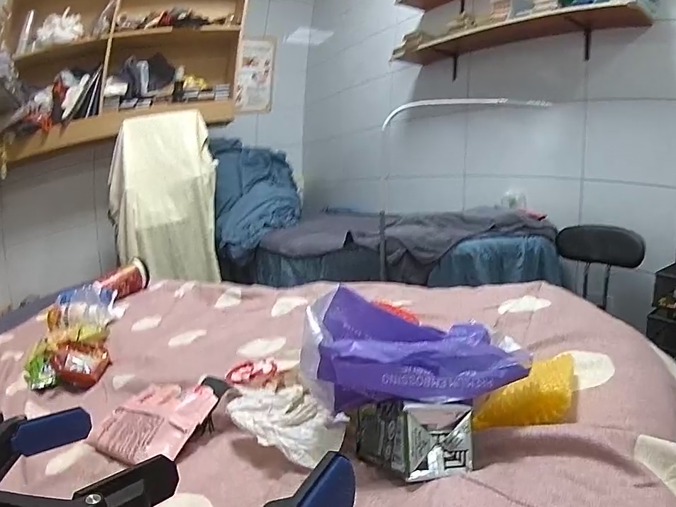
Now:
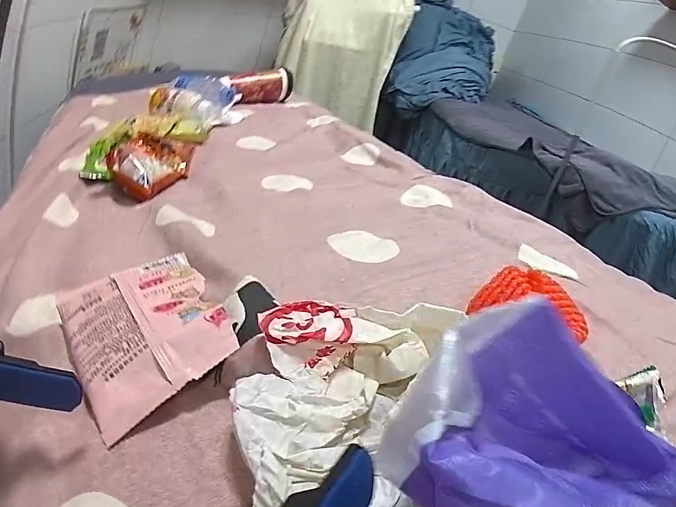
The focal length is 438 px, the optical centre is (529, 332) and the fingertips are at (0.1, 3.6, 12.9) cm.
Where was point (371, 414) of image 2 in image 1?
[305, 395]
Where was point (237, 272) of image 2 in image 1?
[194, 378]
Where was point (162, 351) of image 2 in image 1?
[174, 418]
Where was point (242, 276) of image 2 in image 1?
[199, 377]
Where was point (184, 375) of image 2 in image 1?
[192, 424]
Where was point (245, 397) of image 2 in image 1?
[234, 406]
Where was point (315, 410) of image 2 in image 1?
[273, 399]
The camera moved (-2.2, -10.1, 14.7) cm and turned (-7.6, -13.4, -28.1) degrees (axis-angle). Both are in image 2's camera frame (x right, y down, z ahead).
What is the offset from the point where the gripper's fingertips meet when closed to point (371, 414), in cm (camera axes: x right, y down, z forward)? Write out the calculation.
Same point in image 1: (305, 395)
Lens distortion: too large to triangulate
Depth ≈ 19.3 cm
Right of the camera ≈ -7.4 cm
Down from the camera ≈ 3.8 cm
From the fingertips = (right, down, depth) - fingertips = (-7.4, 3.8, 19.3) - (0.1, 3.6, 12.9) = (-7.5, 0.2, 6.4) cm
Would closing now pinch that exact spot? no
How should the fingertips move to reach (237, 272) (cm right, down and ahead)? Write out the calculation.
Same point in image 1: (194, 378)
Lens distortion: too large to triangulate
Depth ≈ 23.8 cm
Right of the camera ≈ -19.1 cm
Down from the camera ≈ -3.9 cm
From the fingertips = (right, down, depth) - fingertips = (-19.1, -3.9, 23.8) - (0.1, 3.6, 12.9) = (-19.2, -7.5, 10.9) cm
Would closing now pinch that exact spot? no
